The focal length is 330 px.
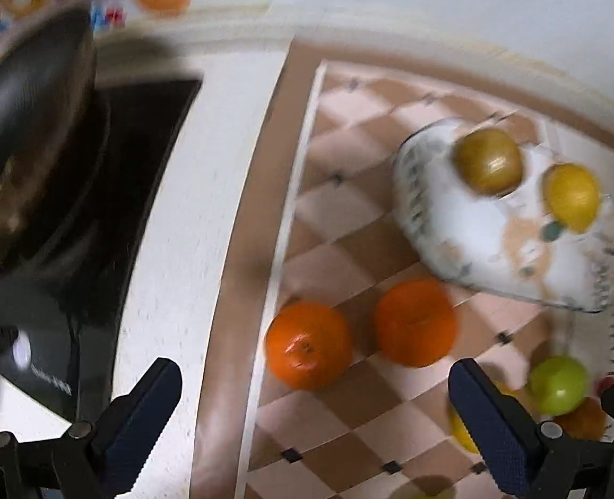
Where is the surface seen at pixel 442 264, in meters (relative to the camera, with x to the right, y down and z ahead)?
(0.113, 0.011, 0.255)

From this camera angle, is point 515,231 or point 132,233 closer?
point 515,231

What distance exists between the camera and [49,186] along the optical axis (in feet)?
0.60

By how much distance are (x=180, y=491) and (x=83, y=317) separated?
0.630ft

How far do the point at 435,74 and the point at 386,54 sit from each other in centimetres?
6.5

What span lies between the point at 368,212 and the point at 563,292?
8.41 inches

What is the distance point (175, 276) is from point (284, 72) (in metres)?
0.26

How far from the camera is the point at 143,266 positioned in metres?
0.28

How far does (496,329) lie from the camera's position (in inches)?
9.79

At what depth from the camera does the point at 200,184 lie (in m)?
0.30

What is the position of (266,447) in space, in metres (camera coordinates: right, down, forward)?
(-0.034, 0.162, 0.231)

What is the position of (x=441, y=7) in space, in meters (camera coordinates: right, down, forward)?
(0.138, -0.257, 0.250)

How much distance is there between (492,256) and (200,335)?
267mm

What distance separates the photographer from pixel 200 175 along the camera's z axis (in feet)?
1.00

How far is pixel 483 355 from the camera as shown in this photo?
243 mm

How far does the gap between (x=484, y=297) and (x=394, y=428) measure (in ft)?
0.45

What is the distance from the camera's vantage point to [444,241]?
0.873 ft

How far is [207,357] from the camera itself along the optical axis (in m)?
0.26

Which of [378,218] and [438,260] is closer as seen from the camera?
[438,260]

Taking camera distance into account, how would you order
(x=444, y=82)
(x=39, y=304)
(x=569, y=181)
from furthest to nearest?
(x=444, y=82), (x=39, y=304), (x=569, y=181)

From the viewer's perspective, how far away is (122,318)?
26.8cm

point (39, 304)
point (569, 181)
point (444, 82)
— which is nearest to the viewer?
point (569, 181)
